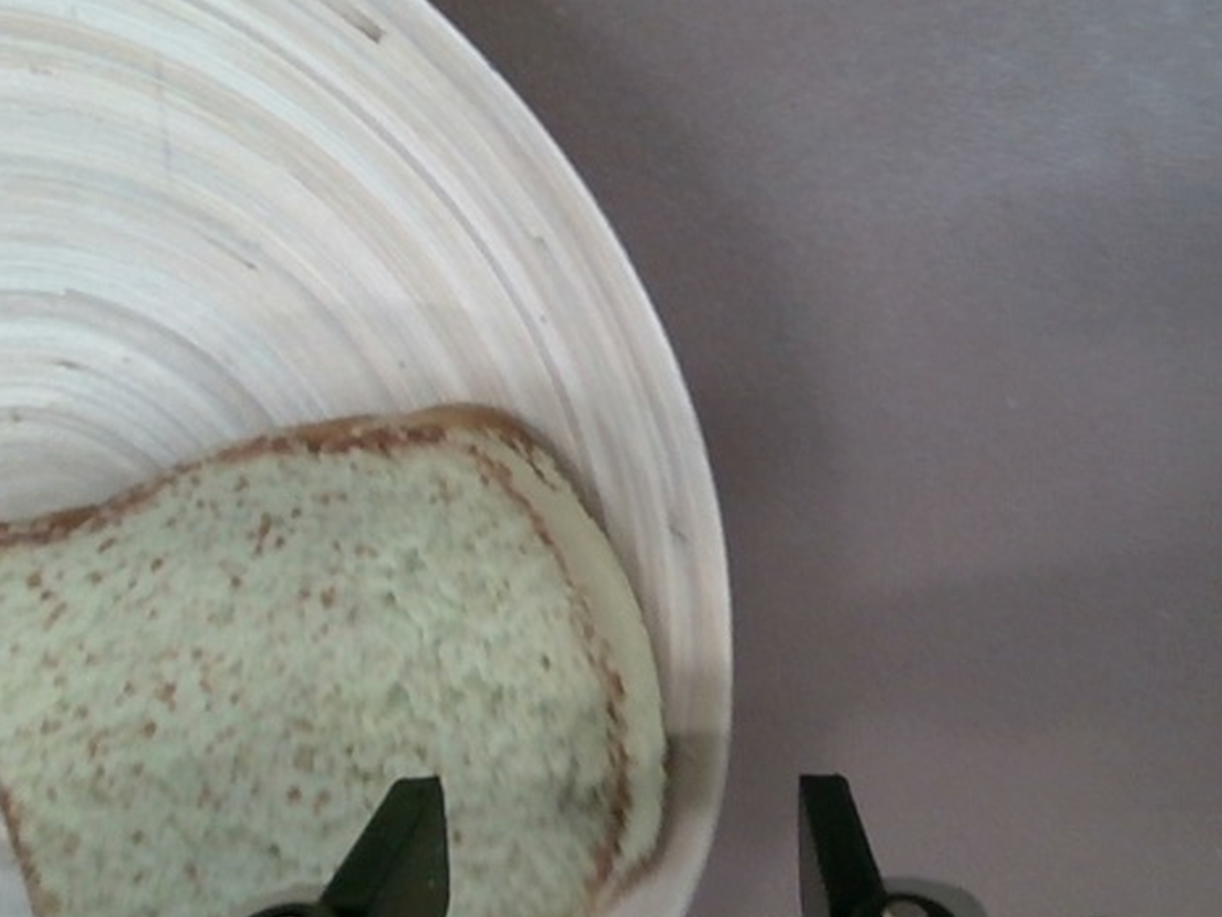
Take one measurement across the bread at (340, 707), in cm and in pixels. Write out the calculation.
True span ≈ 13.3 cm
Opposite edges: (3, 809), (639, 618)
Span in the image = √((639 - 3)² + (809 - 618)²) = 664 px
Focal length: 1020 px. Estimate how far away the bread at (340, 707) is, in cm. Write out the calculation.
Depth = focal length × true span / span in the image = 1020 × 13.3 / 664 = 20.4 cm
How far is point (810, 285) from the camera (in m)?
0.213
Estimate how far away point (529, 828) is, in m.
0.190
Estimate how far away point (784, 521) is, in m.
0.222
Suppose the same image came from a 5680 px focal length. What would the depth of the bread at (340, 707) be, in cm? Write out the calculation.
Depth = focal length × true span / span in the image = 5680 × 13.3 / 664 = 113.8 cm
